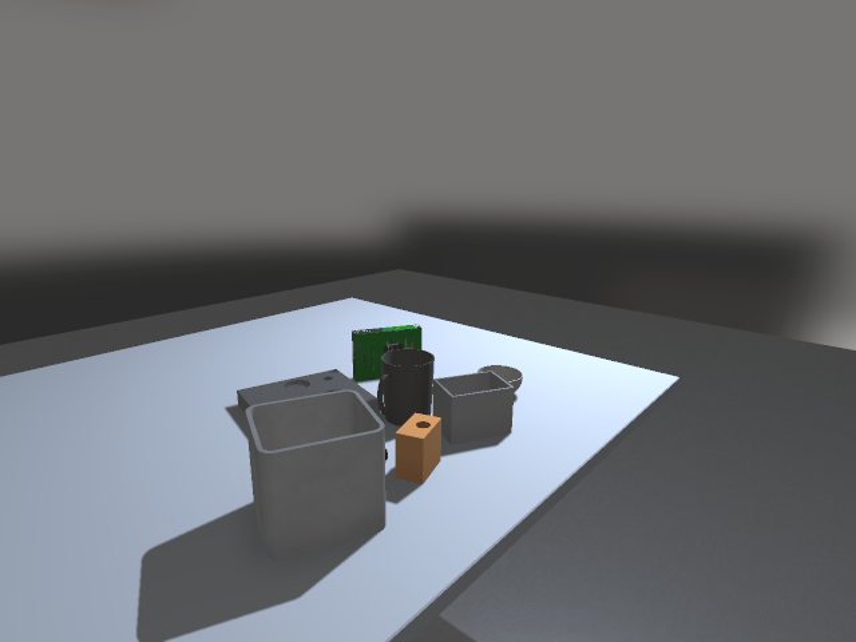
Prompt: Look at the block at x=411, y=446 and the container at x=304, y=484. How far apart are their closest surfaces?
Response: 5.0 centimeters.

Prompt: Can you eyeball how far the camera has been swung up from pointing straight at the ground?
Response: 74 degrees.

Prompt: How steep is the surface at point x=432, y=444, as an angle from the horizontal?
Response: 90 degrees.

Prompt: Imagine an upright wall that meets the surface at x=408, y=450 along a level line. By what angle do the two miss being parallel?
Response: 0 degrees.

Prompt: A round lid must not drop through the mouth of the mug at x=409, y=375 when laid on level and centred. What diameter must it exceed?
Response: 9.3 centimeters.

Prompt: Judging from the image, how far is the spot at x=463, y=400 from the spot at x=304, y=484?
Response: 33.9 centimeters.

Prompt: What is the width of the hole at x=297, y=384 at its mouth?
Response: 5.1 centimeters.

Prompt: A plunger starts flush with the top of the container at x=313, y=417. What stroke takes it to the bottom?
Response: 13.6 centimeters.

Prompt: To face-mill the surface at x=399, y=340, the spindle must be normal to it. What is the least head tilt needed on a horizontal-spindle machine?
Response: 0 degrees.

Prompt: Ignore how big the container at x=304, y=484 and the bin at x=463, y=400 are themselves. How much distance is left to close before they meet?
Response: 17.6 centimeters.

